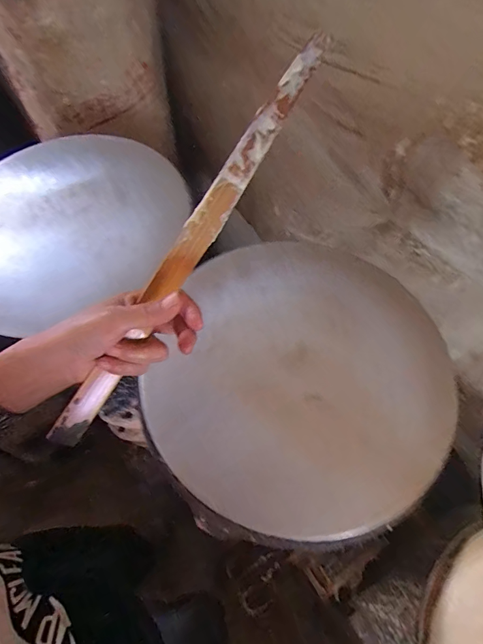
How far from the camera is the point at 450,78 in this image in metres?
0.463

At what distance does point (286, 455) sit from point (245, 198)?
0.664 m

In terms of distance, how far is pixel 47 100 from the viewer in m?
0.777

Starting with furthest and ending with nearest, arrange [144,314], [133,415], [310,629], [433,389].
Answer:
[310,629] → [133,415] → [433,389] → [144,314]

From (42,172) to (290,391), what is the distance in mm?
541

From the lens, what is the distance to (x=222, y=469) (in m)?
0.440

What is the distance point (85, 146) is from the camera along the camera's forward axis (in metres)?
0.628

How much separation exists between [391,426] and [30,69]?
877 mm

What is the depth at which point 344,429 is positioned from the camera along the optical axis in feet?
1.480

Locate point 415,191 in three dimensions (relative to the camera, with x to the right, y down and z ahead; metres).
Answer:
(0.274, -0.206, 0.586)

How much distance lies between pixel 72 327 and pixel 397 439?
373 millimetres

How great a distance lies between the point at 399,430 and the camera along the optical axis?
1.452 feet

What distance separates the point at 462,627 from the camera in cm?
47.5

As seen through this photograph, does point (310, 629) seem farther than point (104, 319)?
Yes

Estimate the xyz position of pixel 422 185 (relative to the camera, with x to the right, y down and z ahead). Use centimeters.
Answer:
(27.8, -21.0, 57.1)

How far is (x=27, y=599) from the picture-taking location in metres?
0.310

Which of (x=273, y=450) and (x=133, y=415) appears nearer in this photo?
(x=273, y=450)

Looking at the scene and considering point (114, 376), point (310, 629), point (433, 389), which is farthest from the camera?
point (310, 629)

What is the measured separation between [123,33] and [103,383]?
2.801 ft

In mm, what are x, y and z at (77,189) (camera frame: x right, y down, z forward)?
(-266, -216, 605)

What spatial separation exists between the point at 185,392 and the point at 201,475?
0.098 m

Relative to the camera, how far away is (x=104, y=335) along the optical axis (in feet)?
0.968

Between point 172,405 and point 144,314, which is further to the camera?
point 172,405
